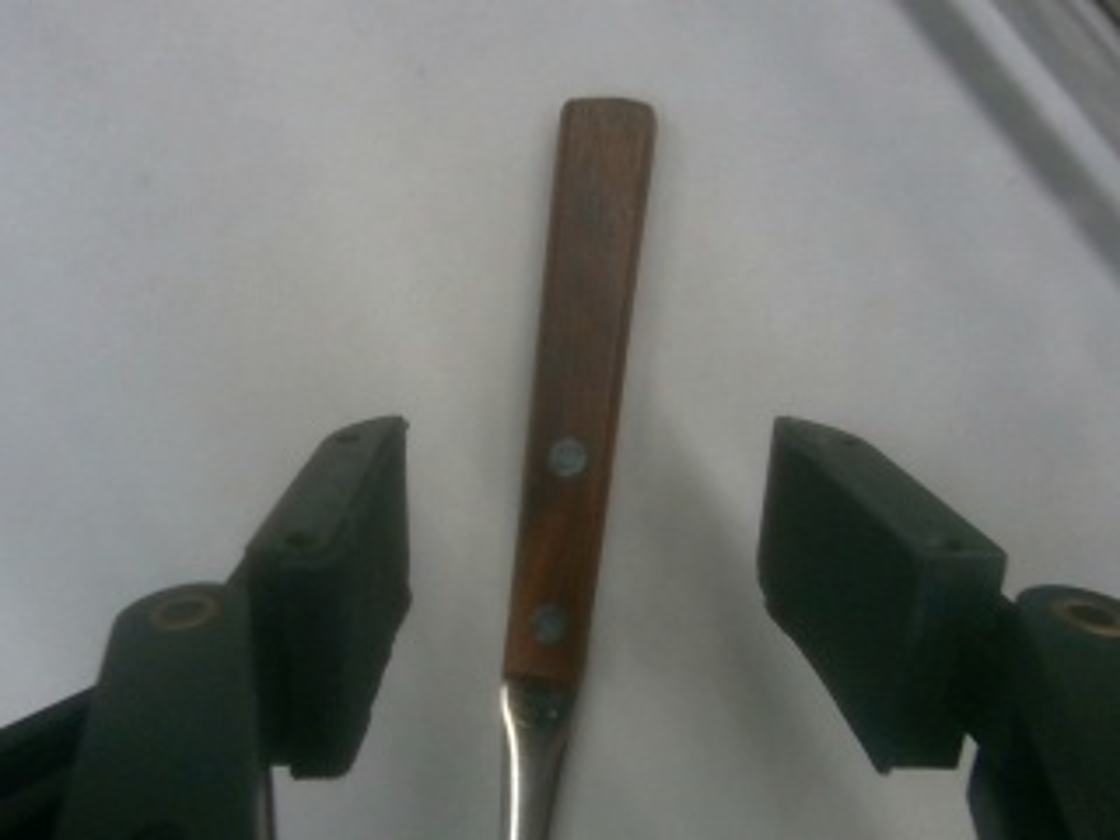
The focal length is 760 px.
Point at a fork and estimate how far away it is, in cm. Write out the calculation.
Pixel: (575, 400)
Edge pixels: (525, 464), (612, 473)
Apparent size = sqrt((612 - 525)^2 + (473 - 464)^2) = 87 px
True size ≈ 1.4 cm
Distance = focal length * true size / apparent size = 760 * 1.4 / 87 = 12.2 cm
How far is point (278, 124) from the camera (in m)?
0.14
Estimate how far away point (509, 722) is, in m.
0.13
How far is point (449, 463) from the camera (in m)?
0.14
